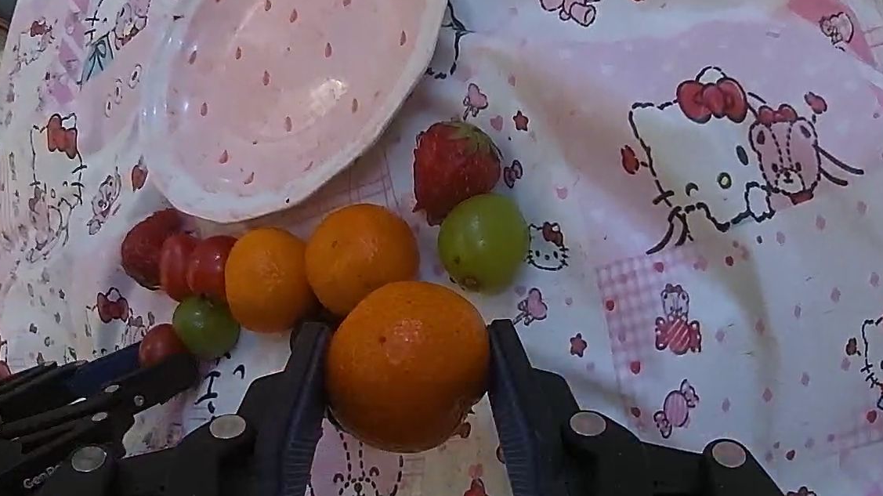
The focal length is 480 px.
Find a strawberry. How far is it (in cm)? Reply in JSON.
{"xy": [455, 156], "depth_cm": 16.1}
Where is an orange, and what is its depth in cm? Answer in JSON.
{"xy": [407, 361], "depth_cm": 9.8}
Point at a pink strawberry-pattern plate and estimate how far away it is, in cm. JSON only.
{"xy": [307, 29], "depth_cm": 24.3}
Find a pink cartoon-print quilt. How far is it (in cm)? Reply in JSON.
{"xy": [747, 36], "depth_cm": 13.0}
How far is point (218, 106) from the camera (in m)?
0.262
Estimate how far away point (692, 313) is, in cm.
12.6
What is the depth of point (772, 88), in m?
0.114
